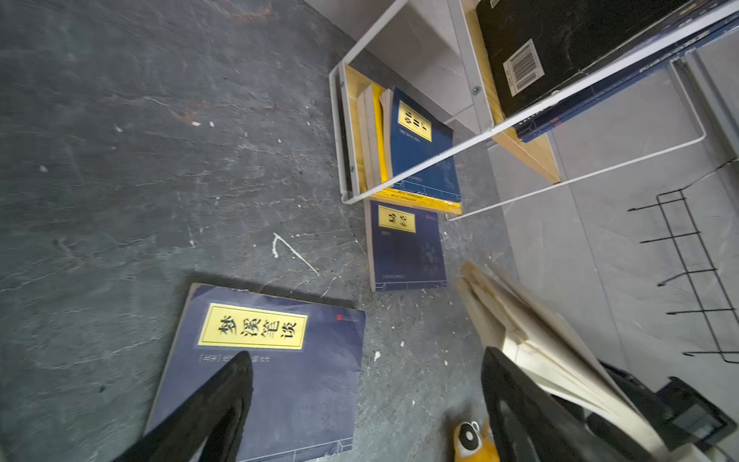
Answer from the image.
### Suppose a laser rangefinder on the camera measures both. Which reflection returns sooner, the navy book at [417, 137] or the blue book at [301, 339]?
the blue book

### With a dark bar growing down from the image's top, would the blue book at [301, 339] stay uncovered longer than the navy book at [417, 137]?
yes

### If you average the pixel positions of the navy book at [417, 137] and the blue book at [301, 339], is the result to the left or right of the navy book at [417, 137]?
left

### If a divider were set up midway between the blue book at [301, 339] and the navy book at [417, 137], which compartment would the navy book at [417, 137] end up in, from the camera's view: left or right?
right

### Scrolling through this picture from its lower end, which of the navy book at [417, 137] or the blue book at [301, 339] do you come across first?
the blue book

